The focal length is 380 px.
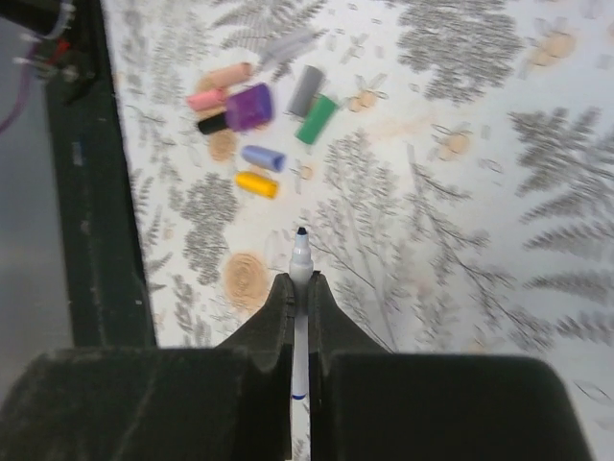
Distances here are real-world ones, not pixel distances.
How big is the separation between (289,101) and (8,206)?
0.456 m

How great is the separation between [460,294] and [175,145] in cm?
24.8

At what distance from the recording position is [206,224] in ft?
0.953

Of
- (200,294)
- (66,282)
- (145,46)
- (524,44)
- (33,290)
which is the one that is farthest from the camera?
(33,290)

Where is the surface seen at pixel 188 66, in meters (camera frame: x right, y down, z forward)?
(-0.098, -0.138, 0.309)

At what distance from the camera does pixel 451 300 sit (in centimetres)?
19.4

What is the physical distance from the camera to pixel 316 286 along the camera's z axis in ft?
0.414

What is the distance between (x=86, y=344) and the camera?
37.4 cm

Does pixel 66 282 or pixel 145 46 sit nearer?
pixel 145 46

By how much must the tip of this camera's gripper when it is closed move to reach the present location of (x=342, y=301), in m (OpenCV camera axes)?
(0.022, 0.021, 0.078)

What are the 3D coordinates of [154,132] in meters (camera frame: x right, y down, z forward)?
(-0.134, -0.090, 0.330)

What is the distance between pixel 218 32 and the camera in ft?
0.961

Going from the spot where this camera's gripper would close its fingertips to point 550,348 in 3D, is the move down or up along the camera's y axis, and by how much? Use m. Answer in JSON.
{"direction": "down", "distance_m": 0.033}

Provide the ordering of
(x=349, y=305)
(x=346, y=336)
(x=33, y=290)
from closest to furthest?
(x=346, y=336) → (x=349, y=305) → (x=33, y=290)

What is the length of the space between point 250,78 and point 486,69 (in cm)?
15.8

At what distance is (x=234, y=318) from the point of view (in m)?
0.272

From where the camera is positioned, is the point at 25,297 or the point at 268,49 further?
the point at 25,297

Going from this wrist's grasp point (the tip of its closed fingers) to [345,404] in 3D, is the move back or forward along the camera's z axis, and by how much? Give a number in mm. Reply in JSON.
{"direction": "back", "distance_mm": 115}

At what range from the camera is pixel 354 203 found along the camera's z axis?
0.225 meters

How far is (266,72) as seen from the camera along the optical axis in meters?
0.265

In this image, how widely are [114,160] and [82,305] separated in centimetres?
15.2

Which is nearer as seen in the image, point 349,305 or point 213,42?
point 349,305

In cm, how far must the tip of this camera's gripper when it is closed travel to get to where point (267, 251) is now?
11.3

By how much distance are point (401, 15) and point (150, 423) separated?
0.240 m

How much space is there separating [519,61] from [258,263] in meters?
0.190

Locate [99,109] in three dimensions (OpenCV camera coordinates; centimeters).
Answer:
(-21.2, -12.7, 38.0)

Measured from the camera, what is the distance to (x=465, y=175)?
0.192 metres
